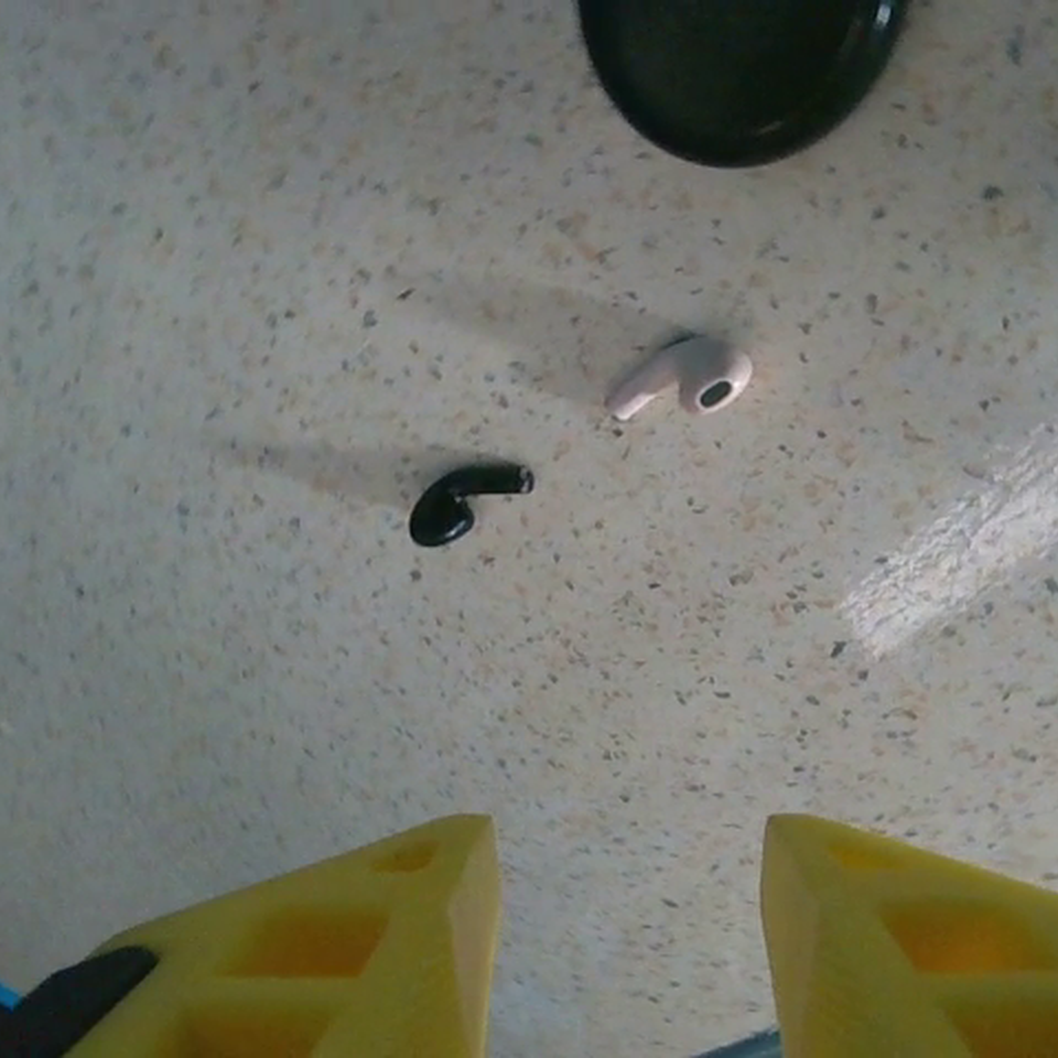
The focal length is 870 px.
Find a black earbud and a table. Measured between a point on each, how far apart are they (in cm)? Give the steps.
Black earbud: pixel (461, 499), depth: about 20.7 cm
Table: pixel (173, 221), depth: about 19.4 cm
Gap across the image: about 8.9 cm
Depth gap = 20.7 - 19.4 = 1.3 cm
Total distance = sqrt(gap across the image^2 + depth gap^2) = sqrt(8.9^2 + 1.3^2) = 9.0 cm
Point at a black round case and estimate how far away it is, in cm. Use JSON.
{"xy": [741, 56], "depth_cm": 12.4}
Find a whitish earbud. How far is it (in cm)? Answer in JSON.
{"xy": [686, 375], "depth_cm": 16.3}
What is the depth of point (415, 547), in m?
0.226
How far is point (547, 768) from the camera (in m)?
0.259
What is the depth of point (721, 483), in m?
0.187
